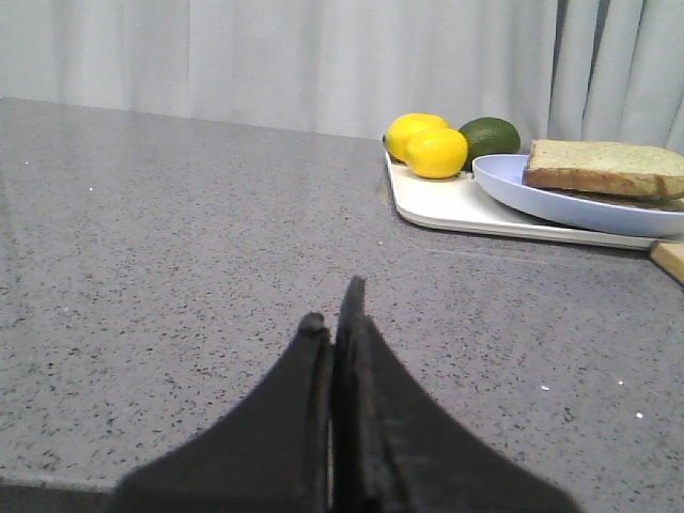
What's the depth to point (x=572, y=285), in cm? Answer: 37.8
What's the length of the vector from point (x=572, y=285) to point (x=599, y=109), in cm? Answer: 48.8
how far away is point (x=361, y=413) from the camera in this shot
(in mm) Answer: 80
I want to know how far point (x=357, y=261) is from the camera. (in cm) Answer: 37.8
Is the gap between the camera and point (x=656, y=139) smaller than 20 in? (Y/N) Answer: N
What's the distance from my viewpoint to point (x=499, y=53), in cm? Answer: 73.9
